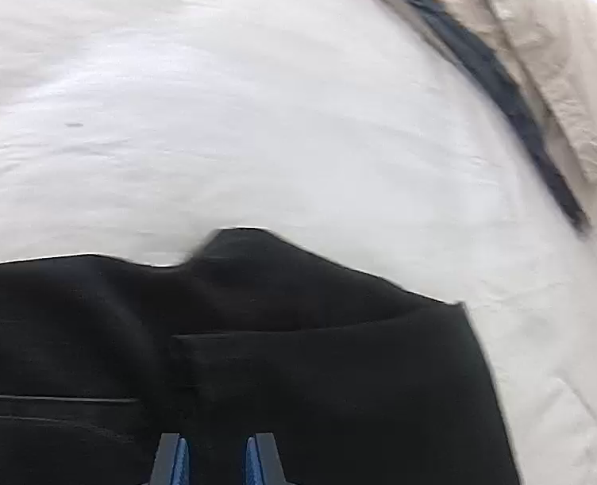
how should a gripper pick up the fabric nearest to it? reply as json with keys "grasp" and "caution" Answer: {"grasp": "pinch a raised fold or a free edge between the fingertips and lift slowly", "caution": "avoid grabbing the sheet underneath along with it"}
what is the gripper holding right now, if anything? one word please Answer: nothing
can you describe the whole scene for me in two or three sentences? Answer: a black piece of clothing is lying on a wrinkled white sheet, with the blue-grey tips of a gripper just visible at the bottom edge. more fabric, beige and dark blue, sits in the top right corner. the picture is a bit blurry, as if the camera was moving.
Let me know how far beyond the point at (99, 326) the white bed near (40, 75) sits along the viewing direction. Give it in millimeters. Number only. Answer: 84
